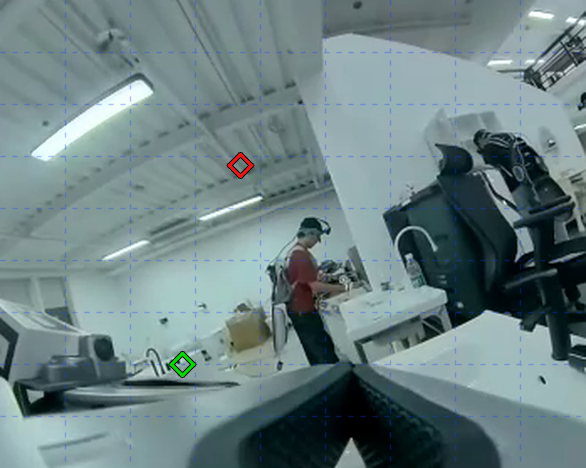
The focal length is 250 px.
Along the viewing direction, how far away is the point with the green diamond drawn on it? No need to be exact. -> 2.5 m.
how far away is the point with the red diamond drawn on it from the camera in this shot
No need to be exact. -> 3.8 m.
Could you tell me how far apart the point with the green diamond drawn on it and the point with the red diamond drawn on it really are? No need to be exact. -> 2.7 m.
